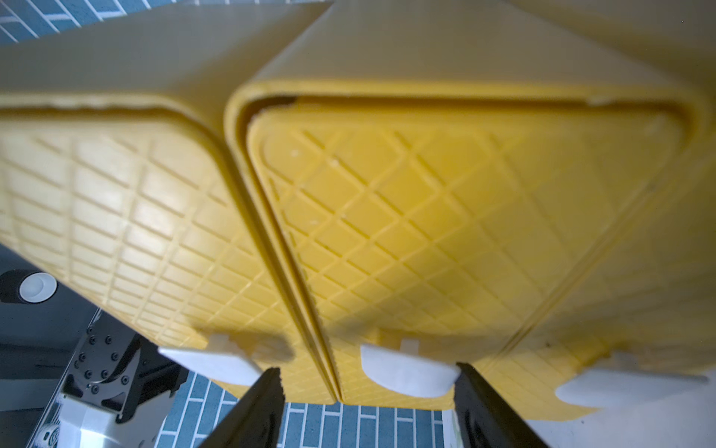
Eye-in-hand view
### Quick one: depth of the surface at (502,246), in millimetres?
60 millimetres

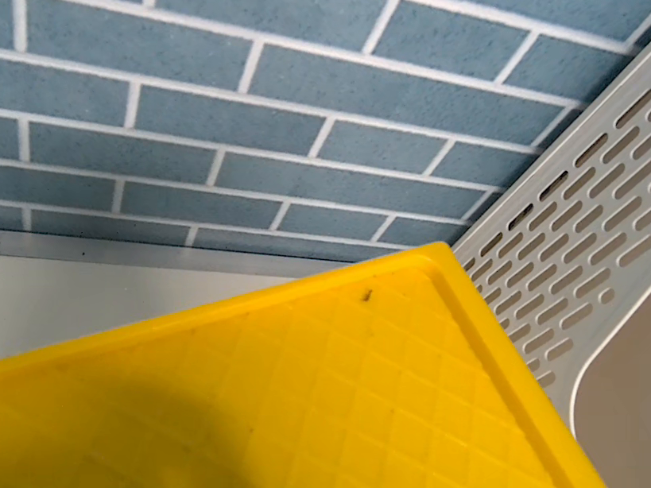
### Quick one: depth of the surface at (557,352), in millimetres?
367 millimetres

